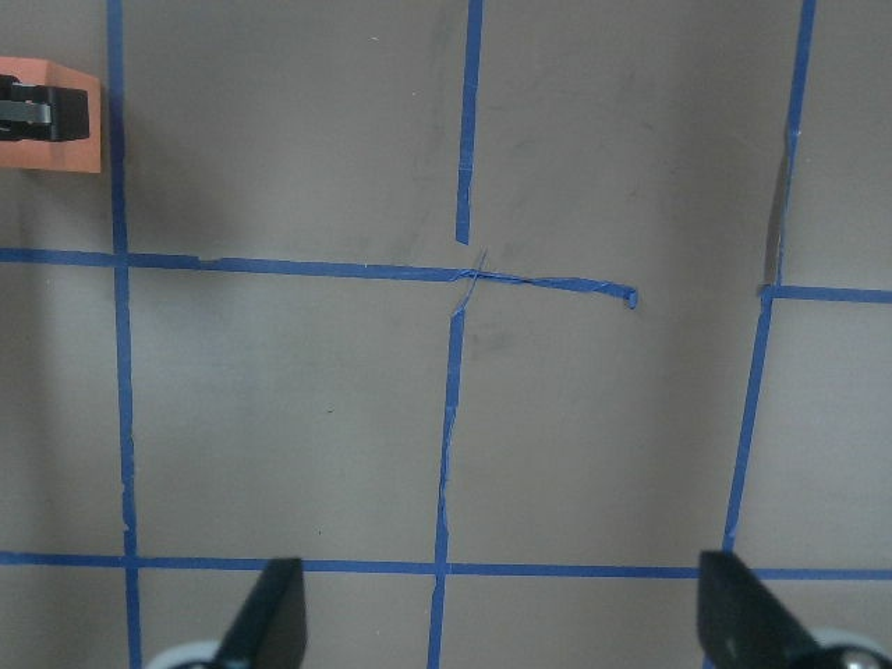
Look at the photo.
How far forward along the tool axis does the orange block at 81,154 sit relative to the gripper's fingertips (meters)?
About 0.272 m.

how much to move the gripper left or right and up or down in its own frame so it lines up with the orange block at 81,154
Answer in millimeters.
Move the gripper 253 mm to the left and 149 mm up.

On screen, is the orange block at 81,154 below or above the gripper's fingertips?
In the picture, the orange block at 81,154 is above the gripper's fingertips.

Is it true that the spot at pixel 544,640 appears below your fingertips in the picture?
Yes.

